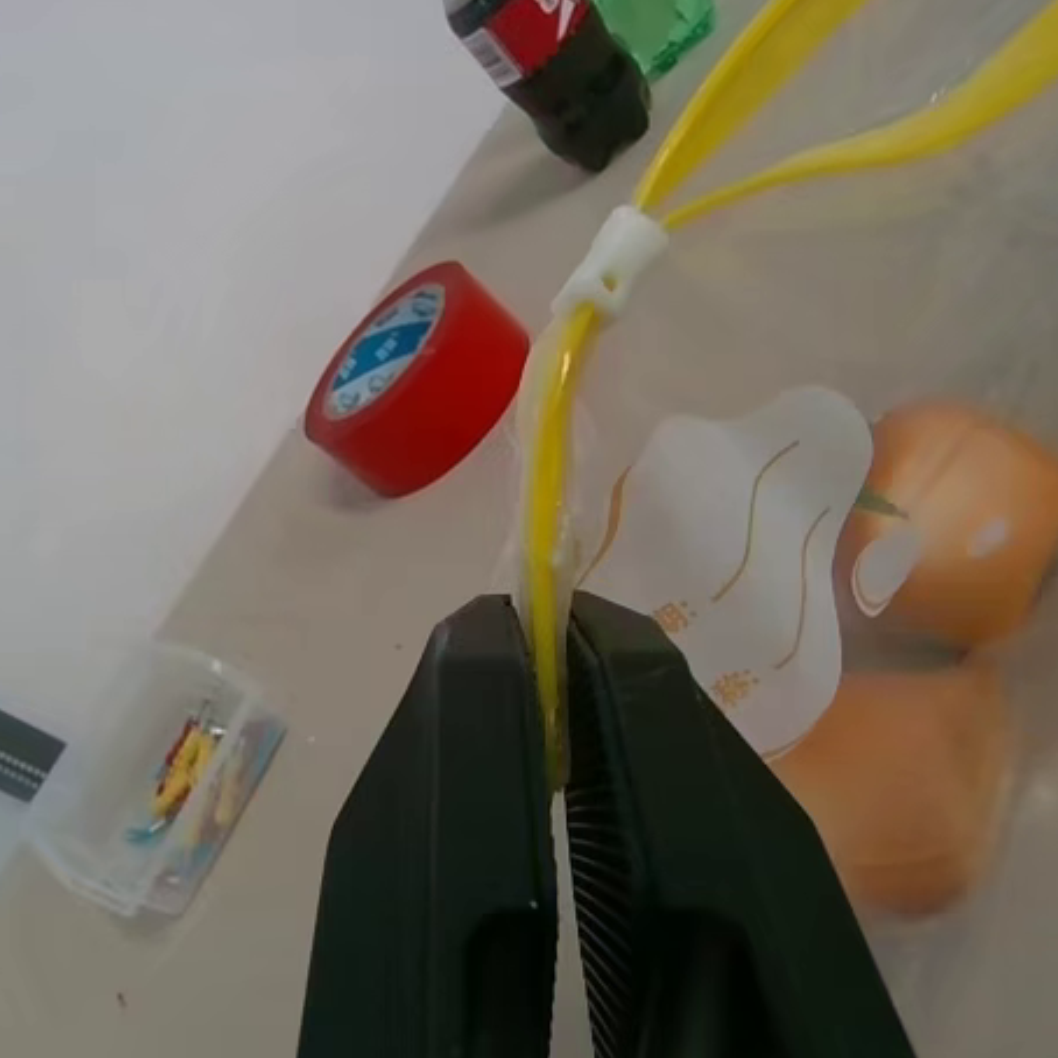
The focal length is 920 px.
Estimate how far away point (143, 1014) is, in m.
0.341
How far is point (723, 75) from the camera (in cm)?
8.8
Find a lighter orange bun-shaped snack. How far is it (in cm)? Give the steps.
Location: (991, 499)
Edges: (905, 626), (1000, 424)
Size in the image = sqrt((1000 - 905)^2 + (626 - 424)^2) = 223 px
Real size: about 4.3 cm
Distance from the camera = focal length * real size / size in the image = 920 * 4.3 / 223 = 17.7 cm
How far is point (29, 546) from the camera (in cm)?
69.9
